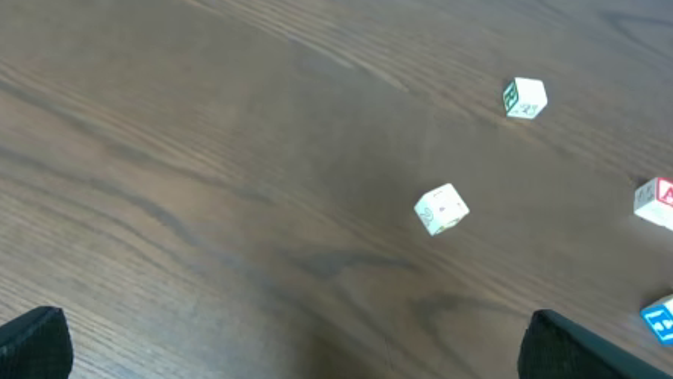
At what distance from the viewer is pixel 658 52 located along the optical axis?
0.627m

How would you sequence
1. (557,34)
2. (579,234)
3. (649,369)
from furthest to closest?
(557,34), (579,234), (649,369)

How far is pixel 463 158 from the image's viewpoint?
1.638ft

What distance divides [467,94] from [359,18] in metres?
0.149

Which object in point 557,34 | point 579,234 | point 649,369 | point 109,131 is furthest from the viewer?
point 557,34

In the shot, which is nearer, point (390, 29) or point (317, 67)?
point (317, 67)

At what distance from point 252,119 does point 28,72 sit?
0.224 meters

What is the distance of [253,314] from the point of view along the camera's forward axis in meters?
0.391

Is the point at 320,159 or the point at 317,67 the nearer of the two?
the point at 320,159

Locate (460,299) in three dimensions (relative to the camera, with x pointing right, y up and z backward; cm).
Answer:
(10.3, -9.2, -43.1)

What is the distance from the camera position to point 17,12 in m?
0.475

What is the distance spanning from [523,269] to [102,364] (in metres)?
0.357

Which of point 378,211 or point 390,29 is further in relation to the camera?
point 390,29

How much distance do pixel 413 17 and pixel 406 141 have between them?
0.178 metres

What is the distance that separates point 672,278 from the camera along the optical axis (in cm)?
48.2

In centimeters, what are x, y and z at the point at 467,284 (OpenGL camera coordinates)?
(11.1, -8.1, -43.9)

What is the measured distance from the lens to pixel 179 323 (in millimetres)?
376

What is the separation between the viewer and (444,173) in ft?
1.596

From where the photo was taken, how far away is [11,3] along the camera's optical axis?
480 mm

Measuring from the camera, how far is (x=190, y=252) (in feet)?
1.321

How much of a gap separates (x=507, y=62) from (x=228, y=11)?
322 mm

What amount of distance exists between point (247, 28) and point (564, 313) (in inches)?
16.27

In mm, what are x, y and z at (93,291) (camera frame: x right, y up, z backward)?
(-190, -80, -373)
